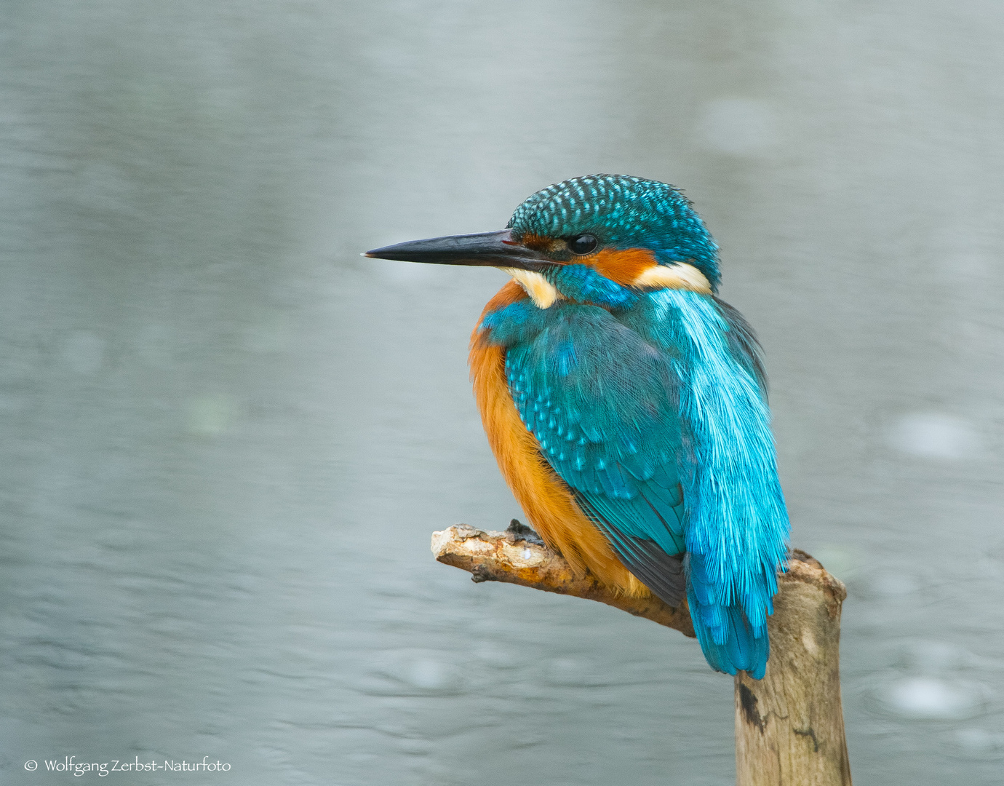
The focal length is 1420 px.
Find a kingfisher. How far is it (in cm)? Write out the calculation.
Location: (631, 404)
Edges: (538, 191), (755, 677)
Apparent size = sqrt((755 - 538)**2 + (677 - 191)**2) = 532 px
True size ~ 11.9 cm
Depth = focal length * true size / apparent size = 1420 * 11.9 / 532 = 31.8 cm
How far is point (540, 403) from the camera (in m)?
0.319
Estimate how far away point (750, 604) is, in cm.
29.1
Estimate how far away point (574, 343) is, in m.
0.319
